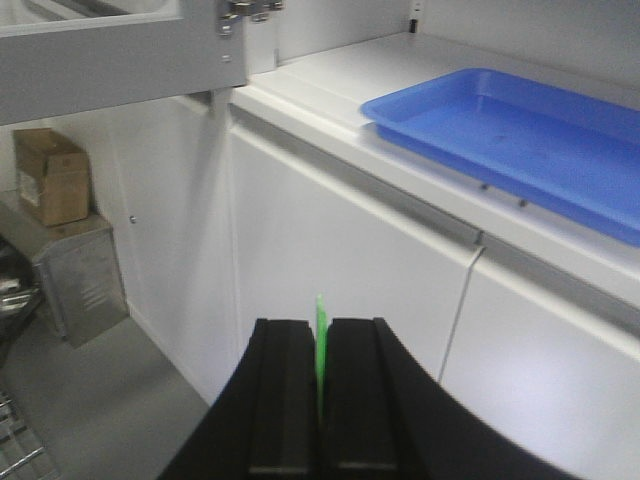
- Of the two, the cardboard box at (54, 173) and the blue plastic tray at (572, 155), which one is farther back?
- The cardboard box is deeper.
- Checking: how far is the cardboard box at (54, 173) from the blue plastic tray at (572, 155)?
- Around 47.7 inches, point to point.
